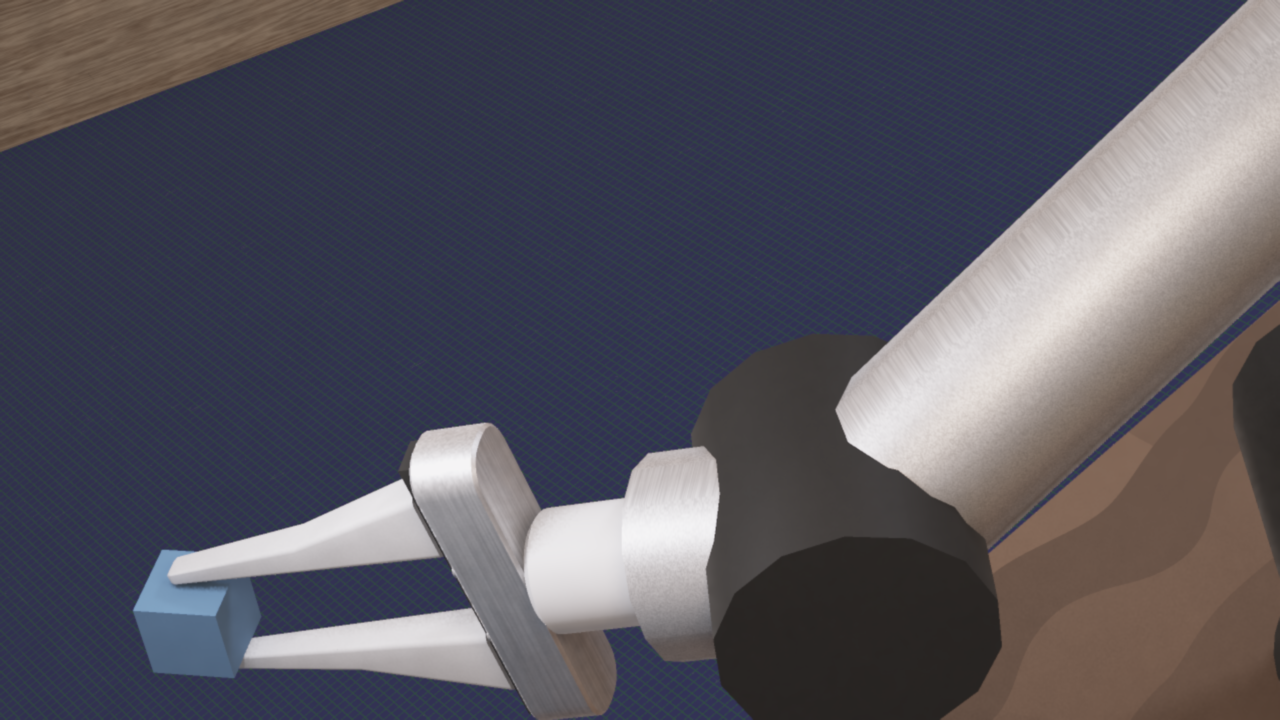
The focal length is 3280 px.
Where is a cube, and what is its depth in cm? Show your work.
Pixel: (195, 622)
Endpoints: (140, 597), (248, 644)
Size in pixels = √((248 − 140)² + (644 − 597)²) = 118 px
True size ≈ 4.8 cm
Depth = focal length × true size ÷ size in pixels = 3280 × 4.8 ÷ 118 = 133.4 cm
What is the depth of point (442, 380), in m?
2.952
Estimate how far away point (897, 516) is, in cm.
112.6
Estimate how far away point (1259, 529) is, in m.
1.463
